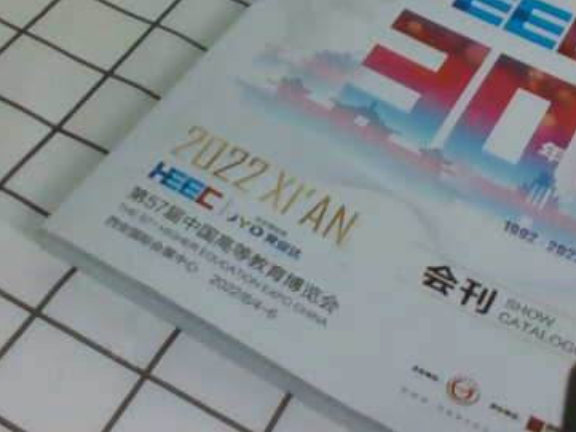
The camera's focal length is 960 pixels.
1. What depth does the camera see pixel column 568, row 413 at?
A) 431 mm
B) 226 mm
C) 119 mm
C
2. Report the depth value at the book @ column 412, row 136.
A) 645 mm
B) 431 mm
B
3. which one closer to camera, pixel column 86, row 262 or pixel column 434, row 26?
A) pixel column 434, row 26
B) pixel column 86, row 262
B
